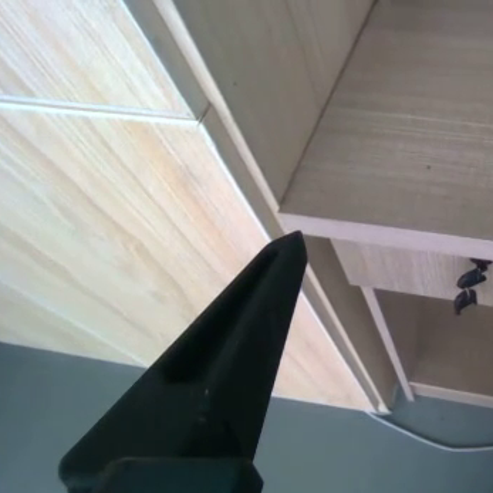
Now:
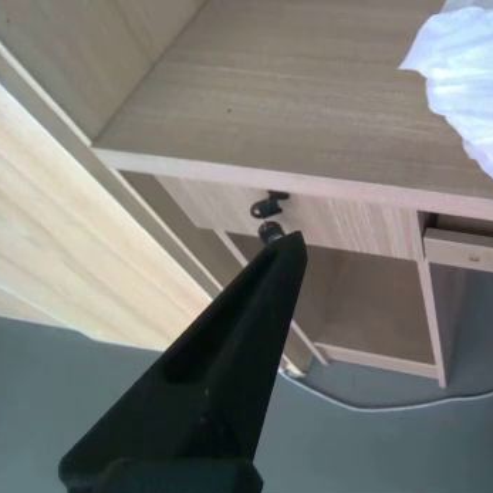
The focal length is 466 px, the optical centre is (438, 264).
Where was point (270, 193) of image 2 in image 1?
[474, 261]
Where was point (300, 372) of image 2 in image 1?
[387, 410]
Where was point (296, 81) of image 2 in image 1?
[492, 132]
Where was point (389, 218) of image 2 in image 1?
out of view
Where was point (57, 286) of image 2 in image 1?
[156, 334]
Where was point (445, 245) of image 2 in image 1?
out of view
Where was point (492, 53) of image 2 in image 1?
out of view
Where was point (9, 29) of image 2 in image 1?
[233, 91]
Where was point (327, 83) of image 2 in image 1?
out of view
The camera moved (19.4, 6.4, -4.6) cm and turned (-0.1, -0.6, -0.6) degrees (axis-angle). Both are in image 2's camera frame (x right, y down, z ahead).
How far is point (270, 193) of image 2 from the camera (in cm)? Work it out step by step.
Match in image 1: (474, 261)
Lens distortion: small
With the camera's turn undone = (474, 261) rotated by (0.1, 0.6, 0.6) degrees = (479, 261)
Parallax in x = 479 - 270 = 209 px
Pixels from centre = 479 - 438 = 41 px
Depth = (focal length * move right - pixels from centre * move ahead) / parallax = (466 * 19.4 - 41 * (-4.6)) / 209 = (9040.4 - (-188.6)) / 209 = 9229 / 209 = 44.2 cm
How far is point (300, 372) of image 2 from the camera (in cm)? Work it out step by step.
Match in image 1: (387, 410)
Lens distortion: small
With the camera's turn undone = (387, 410) rotated by (0.1, 0.6, 0.6) degrees = (390, 408)
Parallax in x = 390 - 300 = 90 px
Pixels from centre = 390 - 438 = -48 px
Depth = (focal length * move right - pixels from centre * move ahead) / parallax = (466 * 19.4 - (-48) * (-4.6)) / 90 = (9040.4 - 220.8) / 90 = 8819.6 / 90 = 98.0 cm
